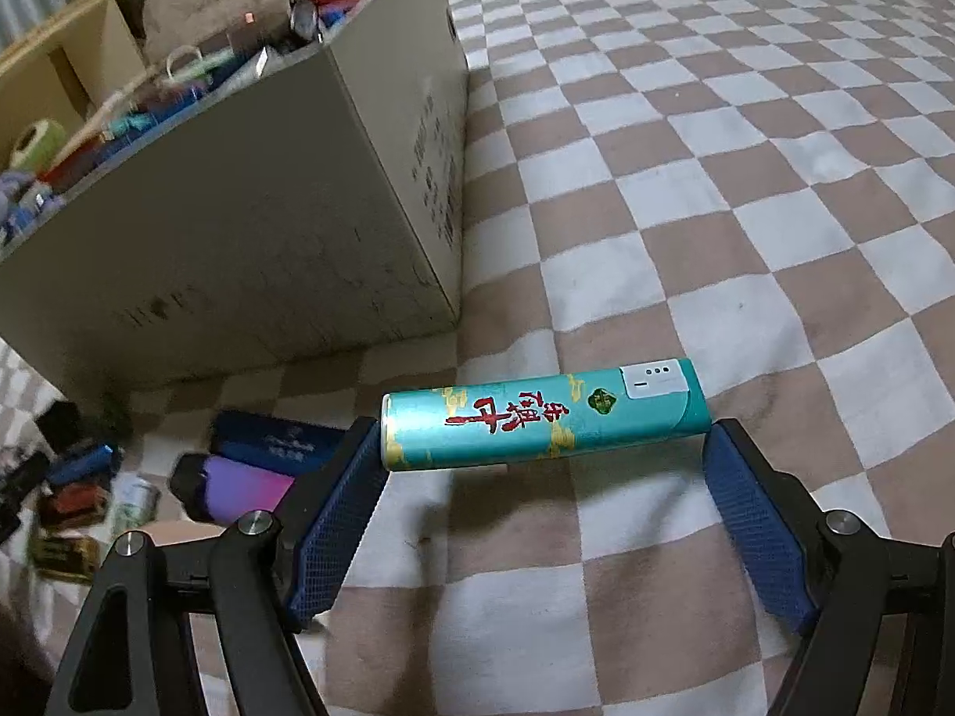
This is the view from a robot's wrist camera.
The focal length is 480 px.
Input: To pick up the teal lighter, how wide is it across?
Output: Roughly 19 mm
Input: The teal lighter located at <572, 413> to the small box located at <289, 220>, how far?
Output: Roughly 102 mm
Input: Depth-wise, which is further back, the small box located at <289, 220> or the teal lighter?
Output: The small box
